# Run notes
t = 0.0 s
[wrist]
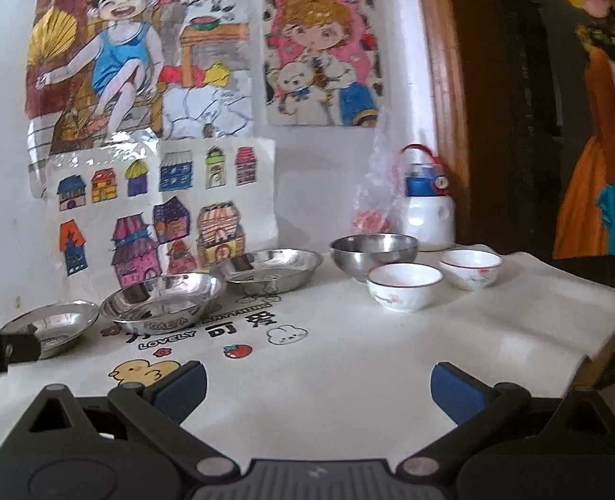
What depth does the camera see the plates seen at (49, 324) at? 365 mm.
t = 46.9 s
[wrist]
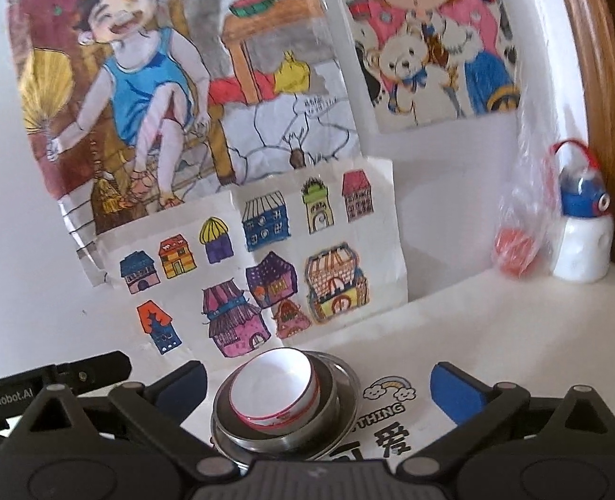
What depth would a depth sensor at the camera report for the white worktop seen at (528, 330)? 357 mm.
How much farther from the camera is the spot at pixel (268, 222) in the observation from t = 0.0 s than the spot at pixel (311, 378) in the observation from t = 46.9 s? 292 mm.
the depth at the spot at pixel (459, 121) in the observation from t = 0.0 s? 608 mm.
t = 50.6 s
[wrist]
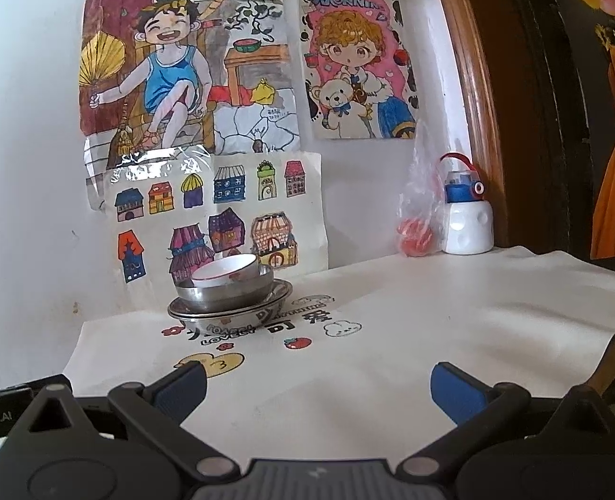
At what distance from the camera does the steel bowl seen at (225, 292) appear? 390 mm.
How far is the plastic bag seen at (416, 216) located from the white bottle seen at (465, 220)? 92 mm.
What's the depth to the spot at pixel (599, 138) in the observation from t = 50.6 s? 652 mm.
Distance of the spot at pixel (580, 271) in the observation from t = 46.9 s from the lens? 377 mm.
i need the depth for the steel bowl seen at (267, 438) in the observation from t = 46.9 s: 279 mm.
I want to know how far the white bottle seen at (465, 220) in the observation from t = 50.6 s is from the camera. 589 mm.
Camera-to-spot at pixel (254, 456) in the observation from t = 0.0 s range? 182 mm.
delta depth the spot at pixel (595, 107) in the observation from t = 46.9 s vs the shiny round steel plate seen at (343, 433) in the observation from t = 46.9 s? 72 mm.
